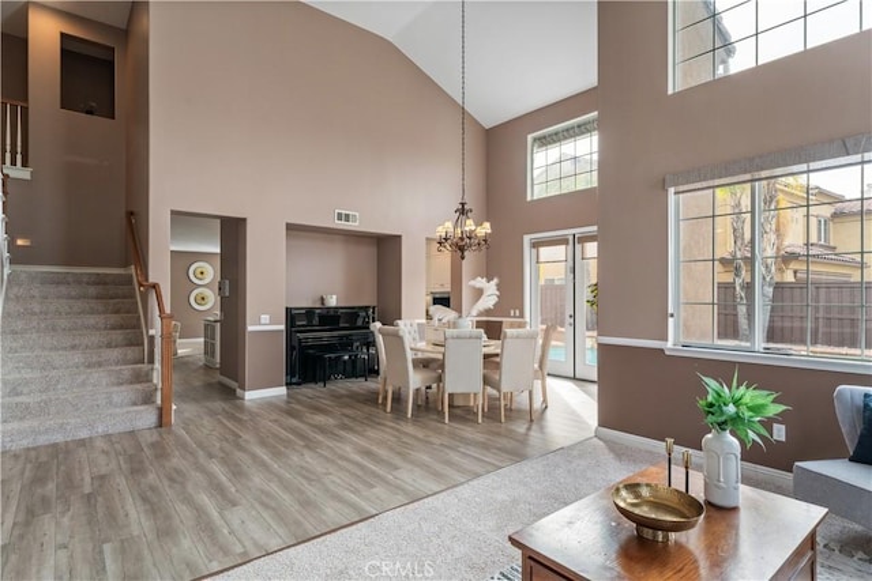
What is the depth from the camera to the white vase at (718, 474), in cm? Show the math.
Opposite edges: (721, 431), (721, 508)
True span parallel to the image plane ≈ 31.9 cm
Span in the image = 508 - 431 = 77 px
Focal length ≈ 430 px
Distance from the camera = focal length · true span / span in the image = 430 · 31.9 / 77 = 178.1 cm
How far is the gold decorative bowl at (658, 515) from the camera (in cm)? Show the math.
Opposite edges: (611, 493), (701, 520)
True span parallel to the image plane ≈ 36.2 cm
Span in the image = √((701 - 611)² + (520 - 493)²) = 94 px
Distance from the camera = focal length · true span / span in the image = 430 · 36.2 / 94 = 165.6 cm
